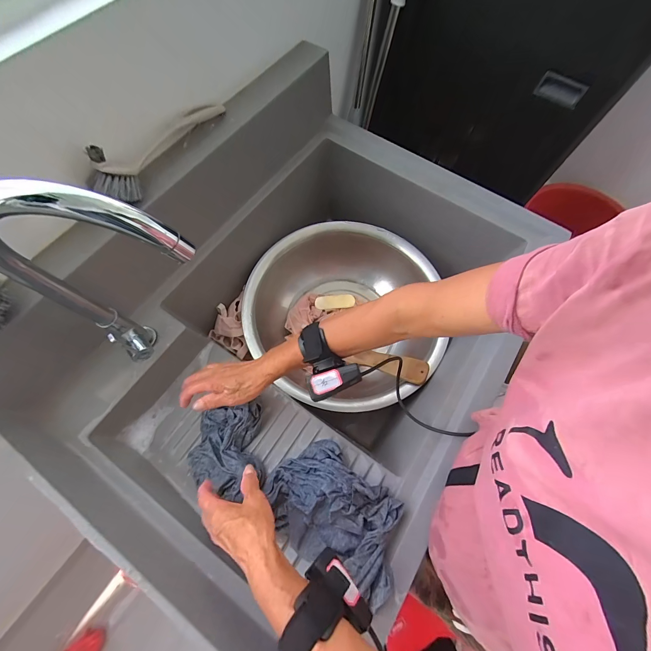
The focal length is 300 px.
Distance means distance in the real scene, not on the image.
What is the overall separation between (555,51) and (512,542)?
2.896 feet

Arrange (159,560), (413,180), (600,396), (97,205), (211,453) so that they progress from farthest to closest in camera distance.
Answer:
(413,180)
(211,453)
(159,560)
(97,205)
(600,396)

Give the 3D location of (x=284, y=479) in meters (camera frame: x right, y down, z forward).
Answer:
(-0.055, 0.209, 0.407)

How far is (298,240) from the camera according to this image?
703mm

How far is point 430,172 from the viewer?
62.3 cm

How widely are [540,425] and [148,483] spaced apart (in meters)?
0.494

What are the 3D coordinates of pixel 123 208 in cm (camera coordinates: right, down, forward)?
(-15.3, -8.8, 22.7)

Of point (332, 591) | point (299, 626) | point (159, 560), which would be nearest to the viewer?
point (299, 626)

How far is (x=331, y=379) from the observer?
0.376m

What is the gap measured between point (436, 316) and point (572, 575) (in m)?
0.205

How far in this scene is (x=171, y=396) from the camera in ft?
1.713

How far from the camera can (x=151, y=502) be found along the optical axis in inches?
16.05

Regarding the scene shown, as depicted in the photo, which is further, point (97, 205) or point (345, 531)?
point (345, 531)

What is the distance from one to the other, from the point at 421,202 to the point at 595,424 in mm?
560

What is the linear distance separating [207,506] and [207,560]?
4.08 inches

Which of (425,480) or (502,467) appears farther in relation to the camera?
(425,480)

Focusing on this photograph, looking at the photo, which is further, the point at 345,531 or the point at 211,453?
the point at 211,453

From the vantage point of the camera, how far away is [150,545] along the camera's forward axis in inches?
14.29

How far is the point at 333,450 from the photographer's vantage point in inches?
16.65

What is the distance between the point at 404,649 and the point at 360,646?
65.3 centimetres

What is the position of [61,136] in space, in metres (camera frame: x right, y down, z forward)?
(-0.331, -0.236, 0.376)

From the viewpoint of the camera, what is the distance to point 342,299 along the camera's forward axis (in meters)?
0.690

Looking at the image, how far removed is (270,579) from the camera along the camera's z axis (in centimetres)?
26.4
